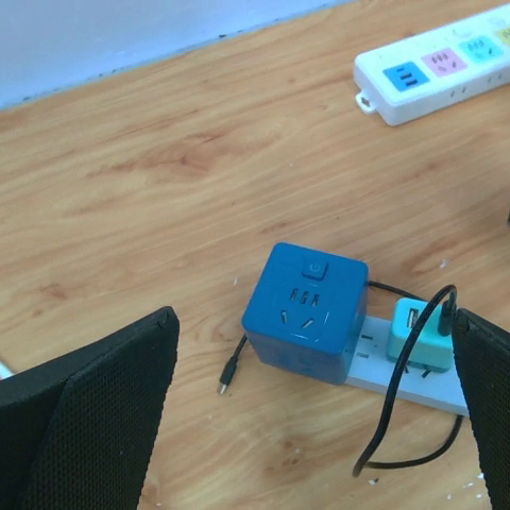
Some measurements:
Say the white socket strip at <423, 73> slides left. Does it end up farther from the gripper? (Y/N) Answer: N
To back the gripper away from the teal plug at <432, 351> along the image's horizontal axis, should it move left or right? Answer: left
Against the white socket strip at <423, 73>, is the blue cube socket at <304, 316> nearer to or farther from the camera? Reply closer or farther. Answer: closer
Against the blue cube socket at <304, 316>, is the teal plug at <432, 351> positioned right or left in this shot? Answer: right
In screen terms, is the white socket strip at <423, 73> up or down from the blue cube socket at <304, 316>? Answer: up
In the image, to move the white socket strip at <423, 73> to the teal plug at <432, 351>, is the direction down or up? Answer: down
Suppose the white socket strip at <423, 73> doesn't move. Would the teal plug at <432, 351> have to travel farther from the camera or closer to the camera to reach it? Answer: farther
